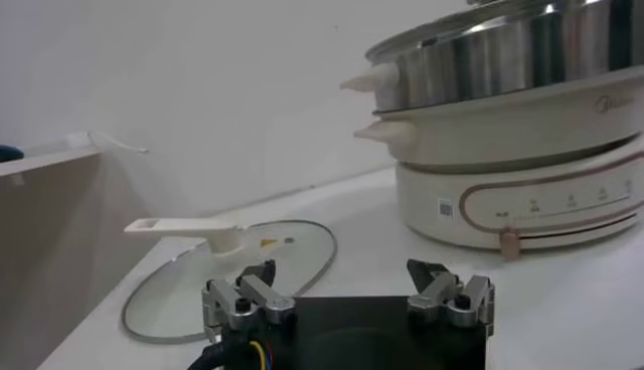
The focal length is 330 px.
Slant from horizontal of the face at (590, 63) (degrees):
83°
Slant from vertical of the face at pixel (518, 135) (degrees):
1°
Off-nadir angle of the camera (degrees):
75°
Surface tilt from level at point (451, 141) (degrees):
87°
